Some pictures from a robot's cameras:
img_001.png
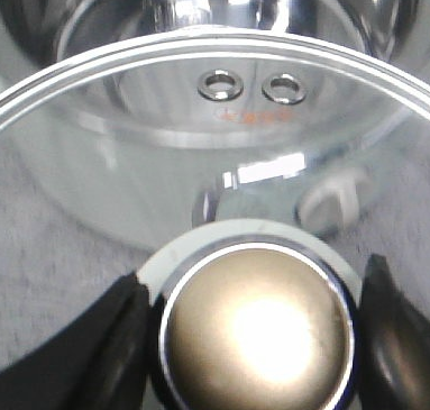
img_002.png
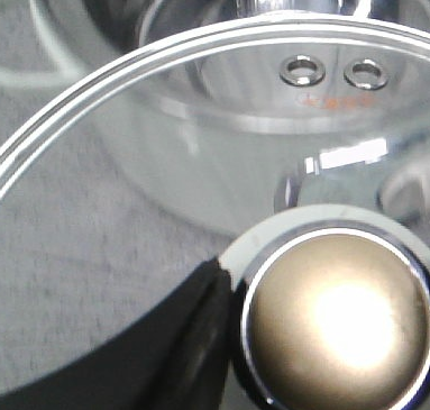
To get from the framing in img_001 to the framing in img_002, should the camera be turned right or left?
left

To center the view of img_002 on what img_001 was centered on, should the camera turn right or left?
right

